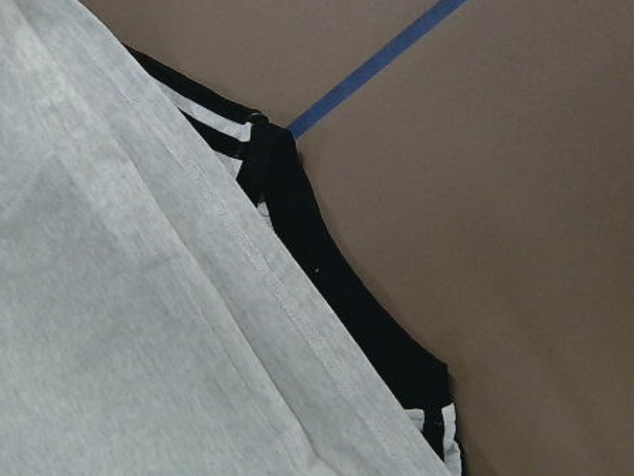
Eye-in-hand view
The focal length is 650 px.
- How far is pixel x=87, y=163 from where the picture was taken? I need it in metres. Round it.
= 0.39
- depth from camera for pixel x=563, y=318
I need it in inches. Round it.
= 13
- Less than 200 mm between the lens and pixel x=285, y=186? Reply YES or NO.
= NO
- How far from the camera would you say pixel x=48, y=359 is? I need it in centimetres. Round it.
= 40
